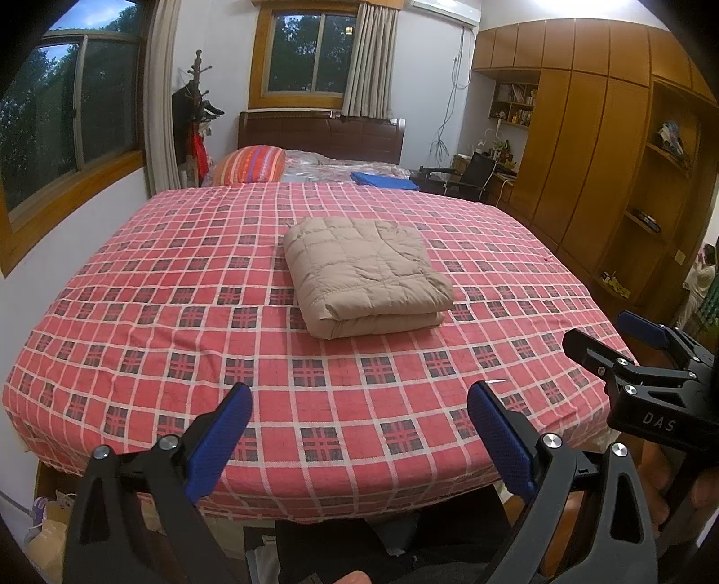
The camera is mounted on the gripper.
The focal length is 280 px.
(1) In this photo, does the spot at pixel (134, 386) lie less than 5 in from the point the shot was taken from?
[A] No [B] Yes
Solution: A
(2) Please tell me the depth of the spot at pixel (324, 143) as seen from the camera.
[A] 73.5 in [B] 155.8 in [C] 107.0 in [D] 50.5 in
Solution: C
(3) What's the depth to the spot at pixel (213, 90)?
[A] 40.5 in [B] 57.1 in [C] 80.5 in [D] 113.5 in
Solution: C
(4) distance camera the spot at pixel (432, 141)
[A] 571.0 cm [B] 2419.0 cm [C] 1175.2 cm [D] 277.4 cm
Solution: D
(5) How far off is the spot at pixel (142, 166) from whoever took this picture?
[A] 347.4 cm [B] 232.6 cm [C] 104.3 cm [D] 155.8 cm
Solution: D
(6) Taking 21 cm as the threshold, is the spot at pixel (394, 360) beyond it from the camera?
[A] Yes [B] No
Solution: A
